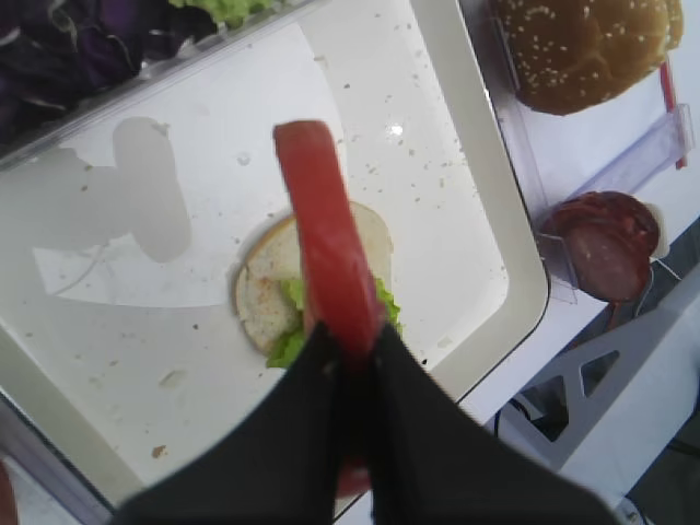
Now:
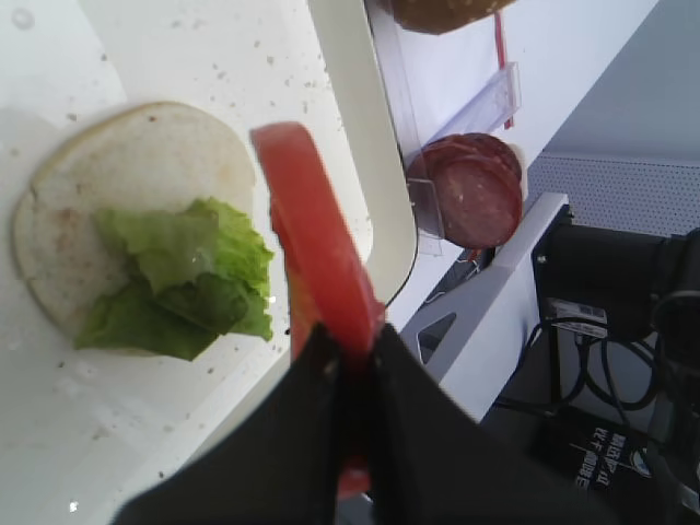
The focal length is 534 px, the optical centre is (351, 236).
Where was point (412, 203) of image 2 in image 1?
[542, 257]
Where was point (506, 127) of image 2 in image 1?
[678, 167]
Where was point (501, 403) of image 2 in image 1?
[674, 446]
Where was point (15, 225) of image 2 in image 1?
[236, 287]
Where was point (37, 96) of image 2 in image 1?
[250, 205]
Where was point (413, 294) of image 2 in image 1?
[558, 333]
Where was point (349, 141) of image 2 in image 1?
[484, 205]
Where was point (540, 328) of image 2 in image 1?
out of view
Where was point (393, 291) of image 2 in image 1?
[523, 334]
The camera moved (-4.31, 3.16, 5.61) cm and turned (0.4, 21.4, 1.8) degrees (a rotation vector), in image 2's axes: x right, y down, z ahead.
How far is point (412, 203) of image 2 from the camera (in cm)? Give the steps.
Match in image 1: (542, 257)
Lens distortion: small
With the camera's turn undone = (542, 257) rotated by (-0.4, -21.4, -1.8) degrees = (336, 257)
Shift in x = 336 - 412 = -76 px
Pixels from centre = 336 - 351 = -15 px
Depth = (focal length * move right - pixels from centre * move ahead) / shift = (534 * (-4.31) - (-15) * 5.61) / (-76) = (-2301.54 - (-84.15)) / (-76) = -2217.39 / (-76) = 29.2 cm
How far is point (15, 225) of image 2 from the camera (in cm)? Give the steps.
Match in image 1: (236, 287)
Lens distortion: small
With the camera's turn undone = (236, 287) rotated by (-0.4, -21.4, -1.8) degrees = (-1, 308)
Shift in y = 308 - 225 = 83 px
Pixels from centre = 308 - 236 = 72 px
Depth = (focal length * move down - pixels from centre * move ahead) / shift = (534 * 3.16 - 72 * 5.61) / 83 = (1687.44 - 403.92) / 83 = 1283.52 / 83 = 15.5 cm
